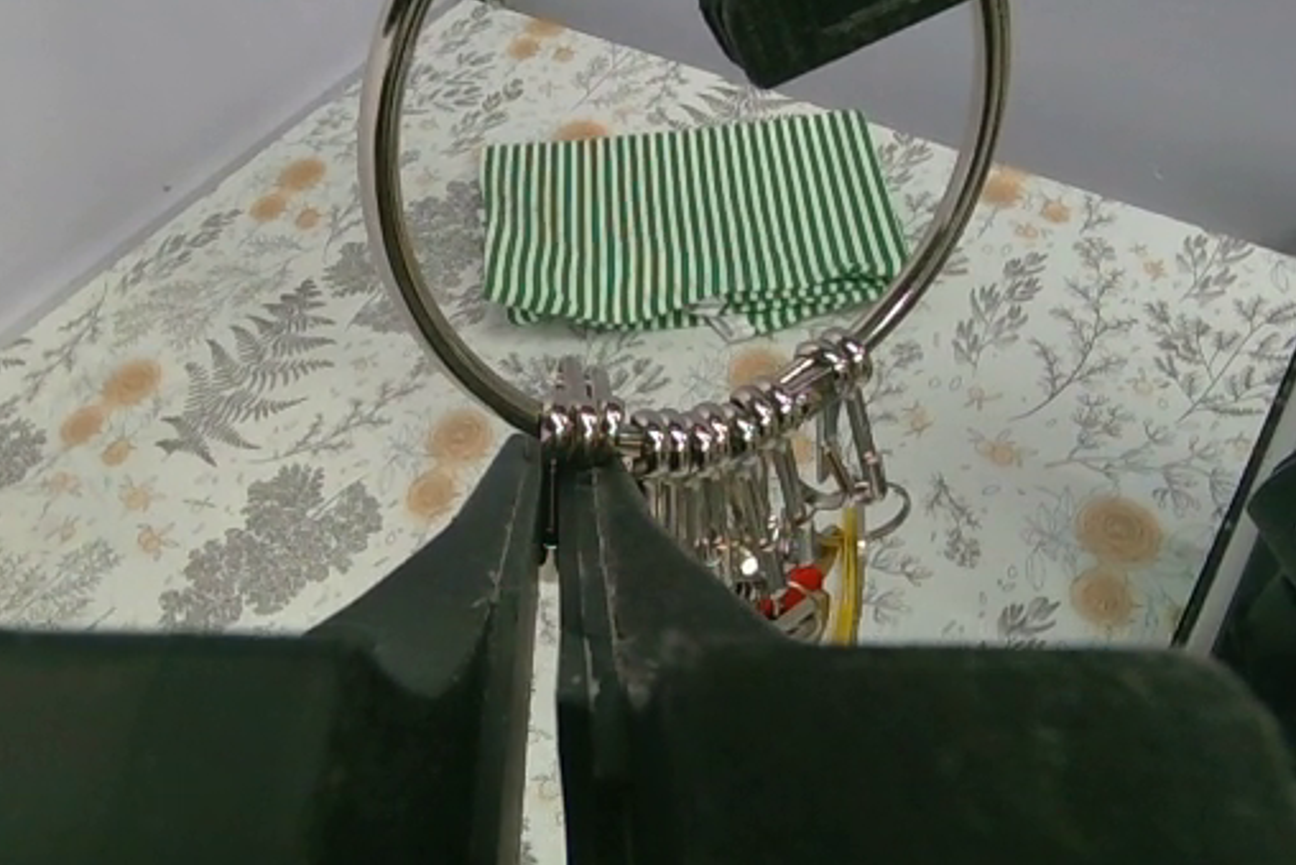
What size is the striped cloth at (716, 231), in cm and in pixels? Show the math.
True span ≈ 26.5 cm
Edges: (484, 255), (893, 214)
Span in pixels = sqrt((893 - 484)^2 + (255 - 214)^2) = 411 px
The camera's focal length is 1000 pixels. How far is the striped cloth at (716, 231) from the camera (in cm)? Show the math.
Depth = focal length * true span / span in pixels = 1000 * 26.5 / 411 = 64.5 cm
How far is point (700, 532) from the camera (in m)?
0.143
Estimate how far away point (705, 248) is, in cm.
64.5
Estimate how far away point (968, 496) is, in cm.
52.2
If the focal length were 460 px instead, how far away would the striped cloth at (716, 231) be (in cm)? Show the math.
Depth = focal length * true span / span in pixels = 460 * 26.5 / 411 = 29.7 cm
